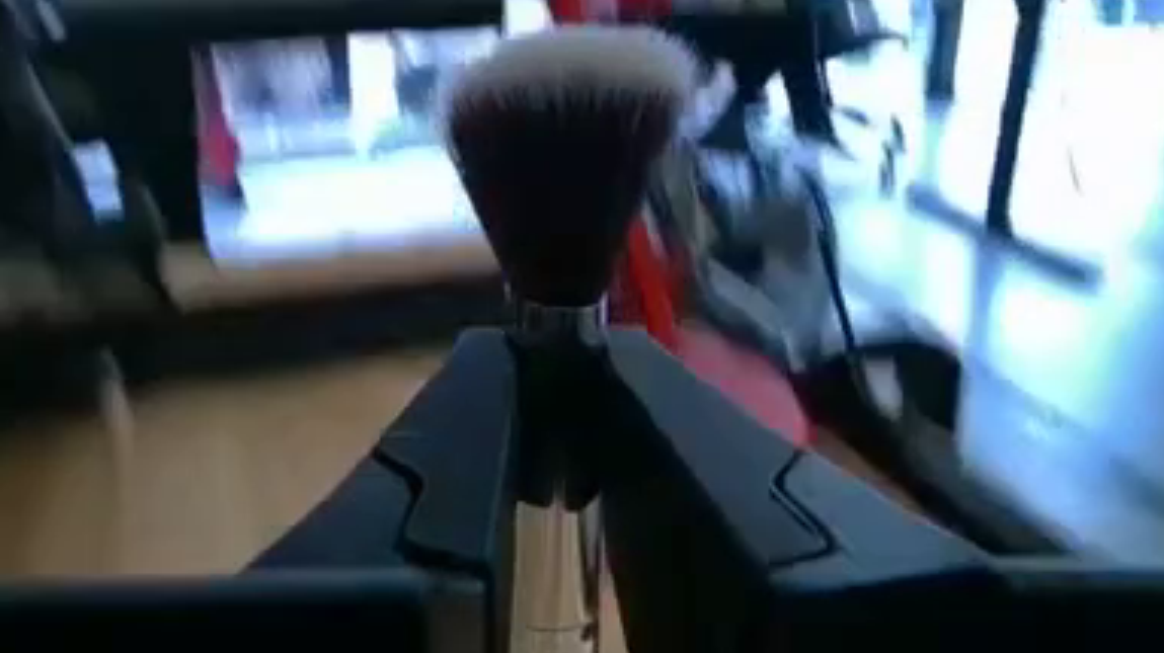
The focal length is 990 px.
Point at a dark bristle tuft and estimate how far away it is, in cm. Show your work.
Position in the image: (563, 107)
Edge pixels: (443, 102), (642, 187)
Apparent size = sqrt((642 - 443)**2 + (187 - 102)**2) = 216 px
True size ~ 2.1 cm
Distance from the camera = focal length * true size / apparent size = 990 * 2.1 / 216 = 9.6 cm
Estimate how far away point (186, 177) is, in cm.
89.5
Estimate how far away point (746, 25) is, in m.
2.45
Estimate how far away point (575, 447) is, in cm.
9.8
